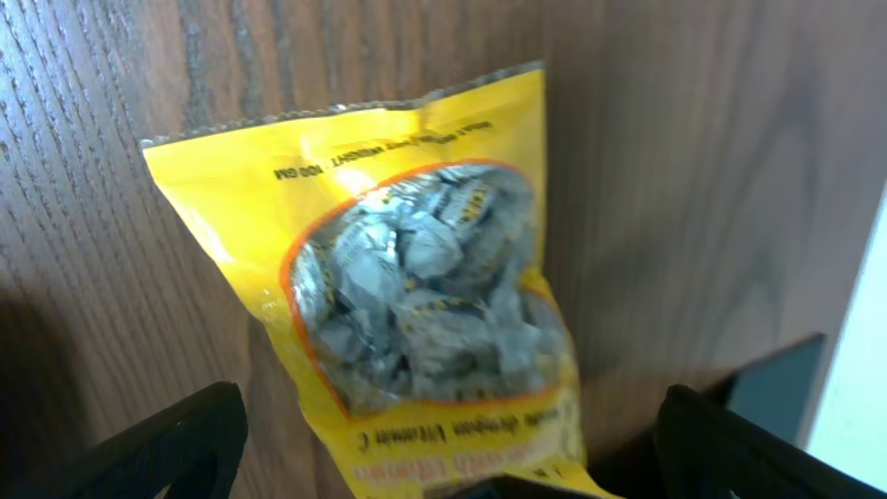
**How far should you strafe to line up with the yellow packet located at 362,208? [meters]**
Laterally, the yellow packet located at 362,208 lies away from the gripper tips by 0.022 m to the left.

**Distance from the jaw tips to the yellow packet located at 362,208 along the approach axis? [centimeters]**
The forward distance from the fingertips along the tool axis to the yellow packet located at 362,208 is 4.1 cm.

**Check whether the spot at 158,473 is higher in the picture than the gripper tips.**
No.

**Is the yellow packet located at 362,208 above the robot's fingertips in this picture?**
Yes.

